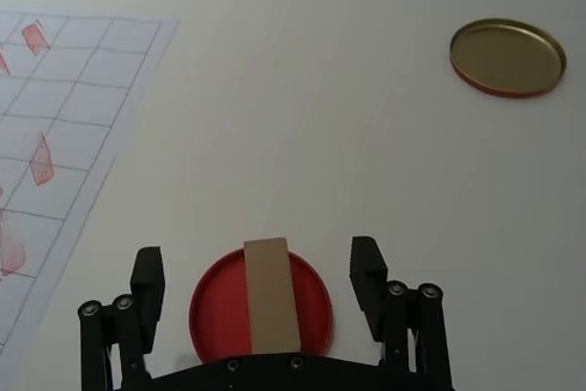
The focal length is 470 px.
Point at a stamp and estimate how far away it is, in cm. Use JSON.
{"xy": [270, 299], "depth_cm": 18.1}
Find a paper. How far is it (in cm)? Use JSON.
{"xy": [78, 77], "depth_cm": 31.9}
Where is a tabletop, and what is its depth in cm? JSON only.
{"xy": [342, 88], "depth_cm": 28.9}
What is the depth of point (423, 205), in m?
0.238
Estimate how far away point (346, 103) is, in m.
0.282
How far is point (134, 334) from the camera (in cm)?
14.2
